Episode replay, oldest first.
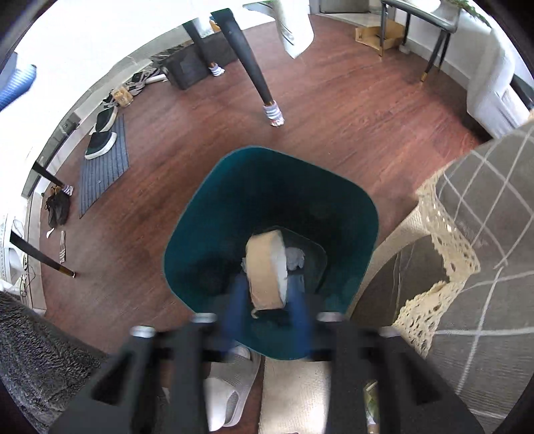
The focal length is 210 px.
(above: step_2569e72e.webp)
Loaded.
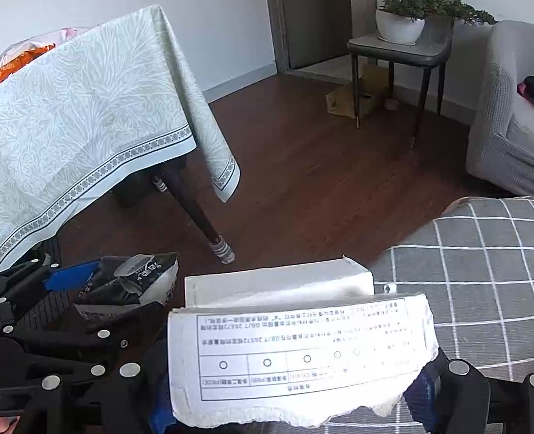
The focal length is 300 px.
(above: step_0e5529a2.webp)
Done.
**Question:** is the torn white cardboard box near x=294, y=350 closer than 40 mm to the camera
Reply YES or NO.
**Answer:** NO

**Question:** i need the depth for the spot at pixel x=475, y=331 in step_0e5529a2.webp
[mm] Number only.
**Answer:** 148

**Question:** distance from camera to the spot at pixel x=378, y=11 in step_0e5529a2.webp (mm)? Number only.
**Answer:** 988

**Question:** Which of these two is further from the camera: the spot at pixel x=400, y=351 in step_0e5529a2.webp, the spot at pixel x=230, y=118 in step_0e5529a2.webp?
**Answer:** spot at pixel x=230, y=118 in step_0e5529a2.webp

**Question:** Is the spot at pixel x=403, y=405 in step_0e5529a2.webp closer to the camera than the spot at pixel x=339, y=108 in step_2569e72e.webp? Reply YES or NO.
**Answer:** YES

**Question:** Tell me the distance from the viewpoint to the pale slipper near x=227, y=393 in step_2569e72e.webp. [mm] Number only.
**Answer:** 317

